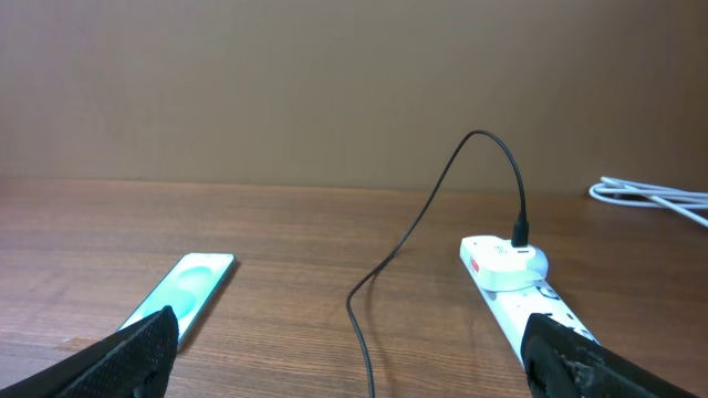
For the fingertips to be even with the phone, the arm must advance 242 mm.
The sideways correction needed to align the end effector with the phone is 183 mm left.
